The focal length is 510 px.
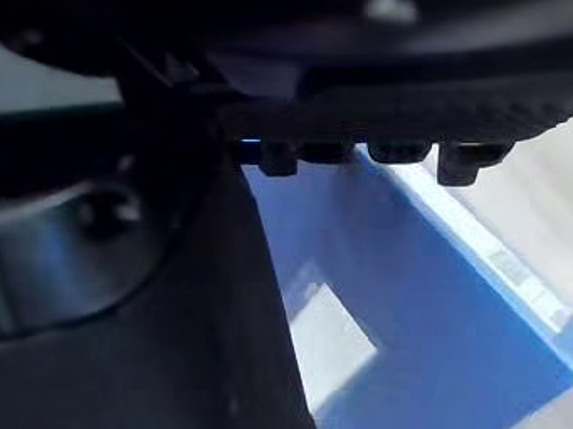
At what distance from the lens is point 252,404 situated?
0.063m

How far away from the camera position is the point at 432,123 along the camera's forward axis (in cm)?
7.2

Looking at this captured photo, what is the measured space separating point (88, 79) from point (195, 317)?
0.027 metres

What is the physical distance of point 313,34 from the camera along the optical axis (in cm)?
5.3

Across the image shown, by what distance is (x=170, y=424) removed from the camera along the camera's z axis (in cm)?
5.2

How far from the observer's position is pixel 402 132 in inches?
3.03

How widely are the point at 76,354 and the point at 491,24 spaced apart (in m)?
0.053

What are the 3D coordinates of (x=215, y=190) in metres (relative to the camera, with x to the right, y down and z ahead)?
(-0.008, -0.002, 0.059)

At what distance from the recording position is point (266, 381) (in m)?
0.068

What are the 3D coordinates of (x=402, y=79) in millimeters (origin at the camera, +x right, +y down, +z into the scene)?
(14, -15, 60)

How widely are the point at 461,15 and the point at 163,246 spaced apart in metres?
0.038

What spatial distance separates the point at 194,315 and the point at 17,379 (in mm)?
18

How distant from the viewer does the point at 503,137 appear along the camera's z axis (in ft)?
0.250

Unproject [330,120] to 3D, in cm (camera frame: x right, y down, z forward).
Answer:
(0.6, -1.3, 7.3)

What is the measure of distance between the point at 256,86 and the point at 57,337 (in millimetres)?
35

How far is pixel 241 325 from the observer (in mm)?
63

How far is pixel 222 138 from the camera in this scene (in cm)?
6.7
